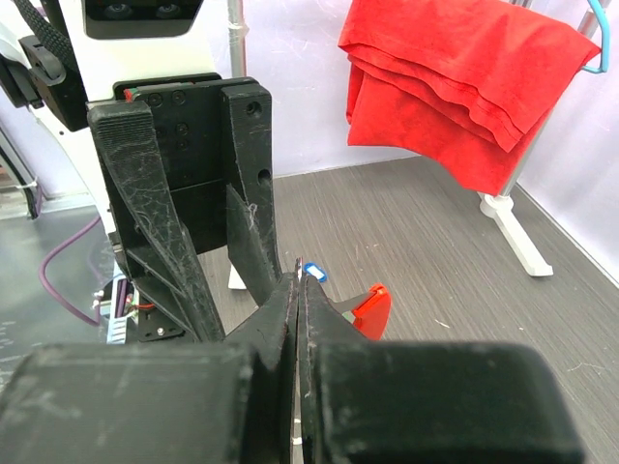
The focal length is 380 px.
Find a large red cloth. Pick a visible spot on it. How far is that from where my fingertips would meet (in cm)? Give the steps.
Where the fingertips would meet: at (298, 281), depth ≈ 14.9 cm
Large red cloth: at (456, 82), depth ≈ 52.3 cm
Forward = object depth − fingertip depth = 52.3 − 14.9 = 37.4 cm
Right of the fingertips ≈ 21.4 cm
Down from the fingertips ≈ -23.1 cm
Total distance = √(forward² + right² + down²) = √(37.4² + 21.4² + (-23.1)²) = 48.9 cm
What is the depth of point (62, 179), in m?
0.785
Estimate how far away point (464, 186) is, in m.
0.629
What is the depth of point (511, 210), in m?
0.780
